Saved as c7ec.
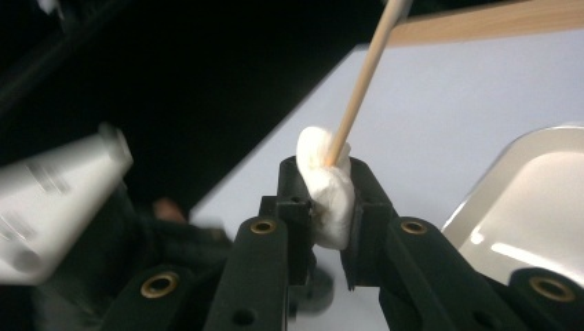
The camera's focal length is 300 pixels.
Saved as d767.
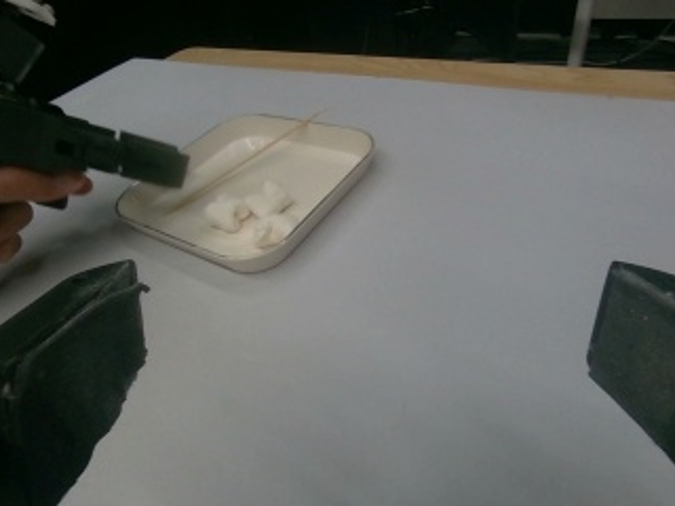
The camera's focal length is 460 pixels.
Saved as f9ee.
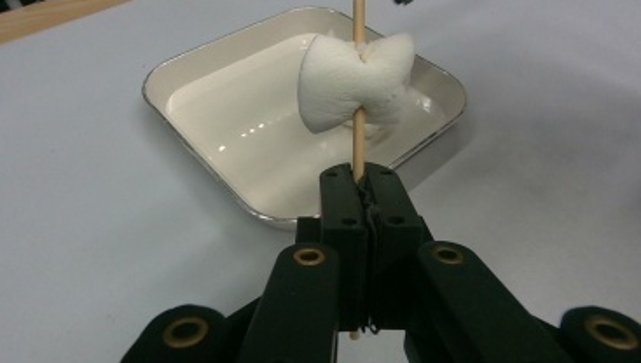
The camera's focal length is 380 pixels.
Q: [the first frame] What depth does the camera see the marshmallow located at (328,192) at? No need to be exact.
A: around 4 inches
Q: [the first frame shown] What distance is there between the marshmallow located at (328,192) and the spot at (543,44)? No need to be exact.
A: around 12 inches
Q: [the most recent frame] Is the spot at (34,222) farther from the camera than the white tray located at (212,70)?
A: no
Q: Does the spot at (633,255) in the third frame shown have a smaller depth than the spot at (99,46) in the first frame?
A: yes
